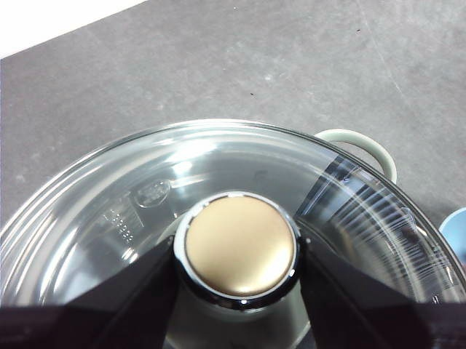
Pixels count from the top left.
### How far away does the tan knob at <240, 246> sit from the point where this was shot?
10.5 cm

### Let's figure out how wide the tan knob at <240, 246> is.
3.5 cm

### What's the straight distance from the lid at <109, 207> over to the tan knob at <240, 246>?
9.3 cm

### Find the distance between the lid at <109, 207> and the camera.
16.9 cm

